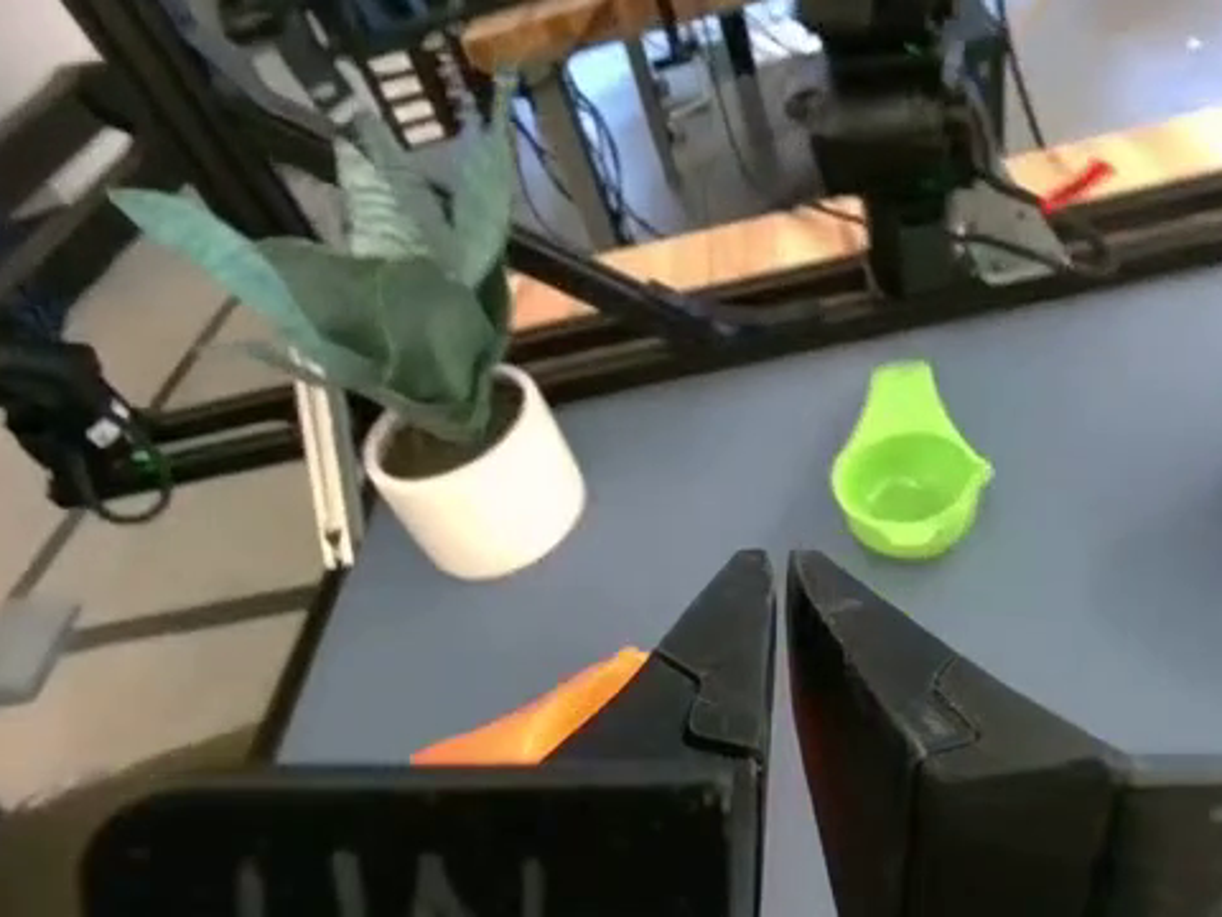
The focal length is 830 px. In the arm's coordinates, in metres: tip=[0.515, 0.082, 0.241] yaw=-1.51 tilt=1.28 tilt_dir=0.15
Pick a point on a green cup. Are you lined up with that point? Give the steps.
Green cup: pixel (907, 480)
Going straight down, the gripper lands: below the picture
Gap right in the picture ≈ 0.033 m
Gap up in the picture ≈ 0.240 m
Picture right, in the arm's axes = (cos(yaw), sin(yaw)) = (cos(-1.51), sin(-1.51)) = (0.061, -0.998)
Picture up, in the arm's axes = (-sin(yaw), cos(yaw)) = (0.998, 0.061)
Move = gap right * picture right + gap up * picture up = 0.033 * (0.061, -0.998) + 0.240 * (0.998, 0.061) = (0.242, -0.018) m
Target = tip + move = (0.515, 0.082) + (0.242, -0.018) = (0.757, 0.064) m
Distance to move = sqrt(0.242^2 + (-0.018)^2) = 0.243 m
Lined up (within 0.02 m)? 0.243 >= 0.02, so no
